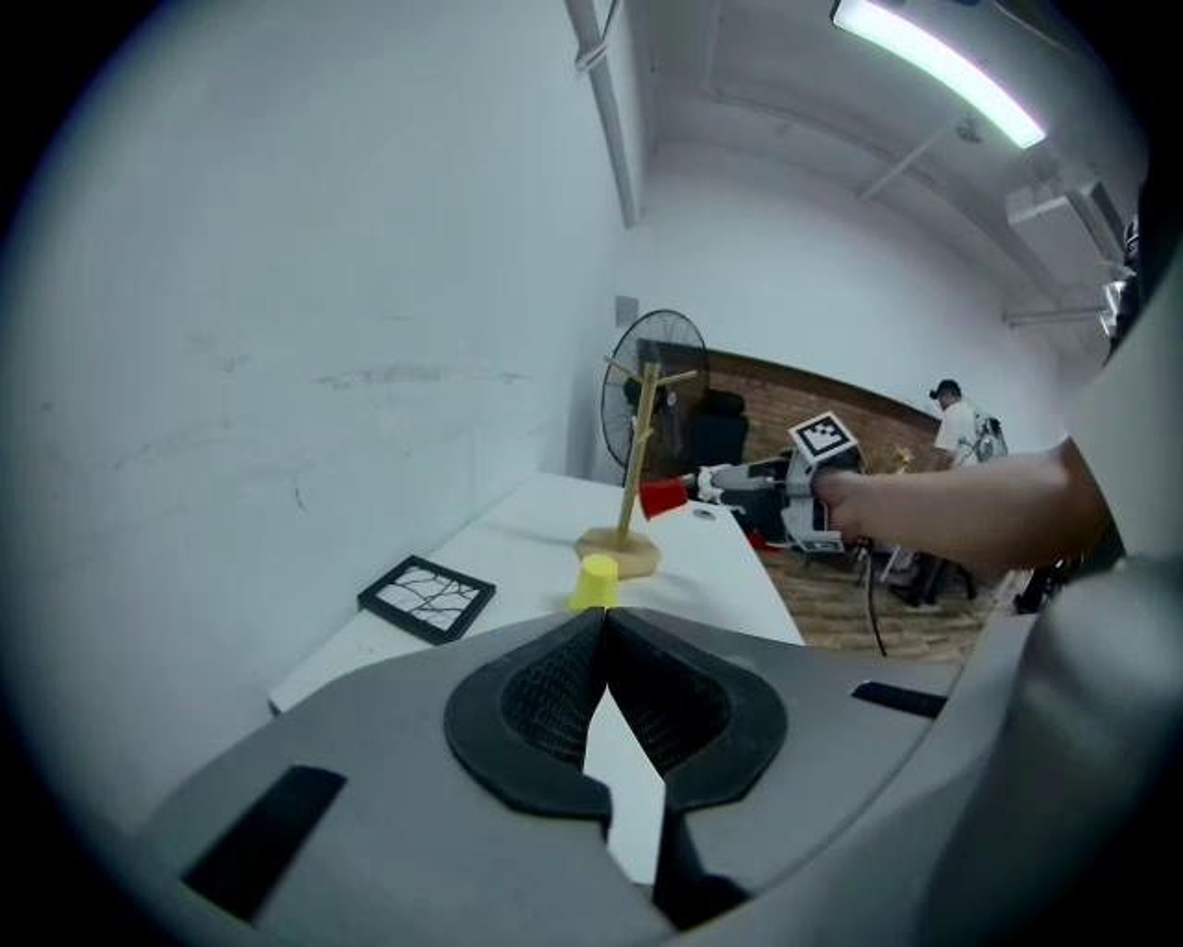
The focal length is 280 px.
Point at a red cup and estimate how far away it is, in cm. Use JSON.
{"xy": [664, 496], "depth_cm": 47.2}
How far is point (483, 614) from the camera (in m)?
0.330
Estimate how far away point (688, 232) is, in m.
1.584
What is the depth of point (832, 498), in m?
0.267
